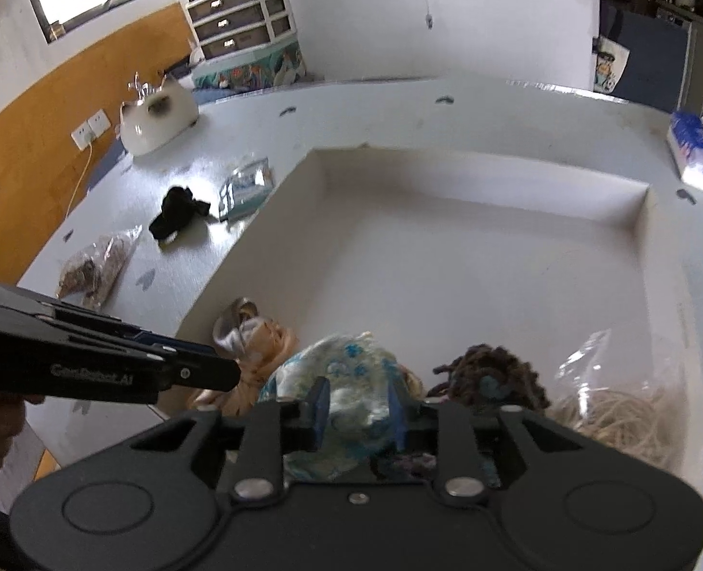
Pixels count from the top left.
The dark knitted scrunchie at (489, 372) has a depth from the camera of 15.3 cm.
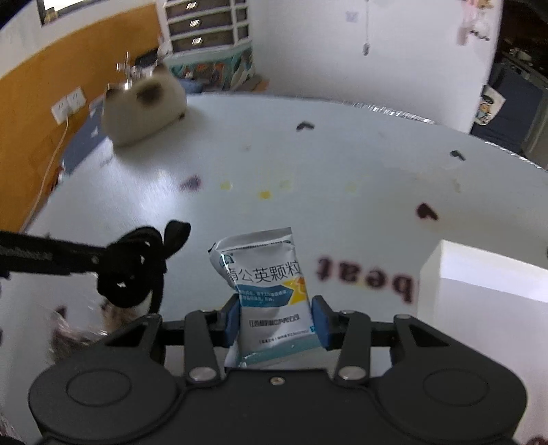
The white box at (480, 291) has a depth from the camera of 19.2 cm.
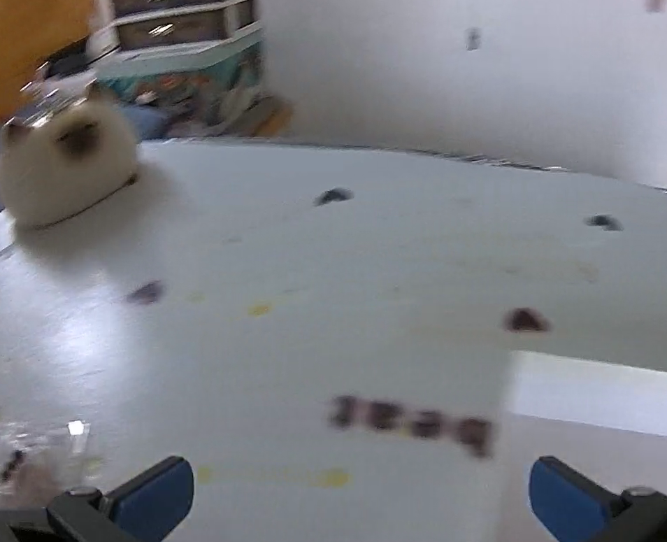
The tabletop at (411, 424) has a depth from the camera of 28.6 cm.
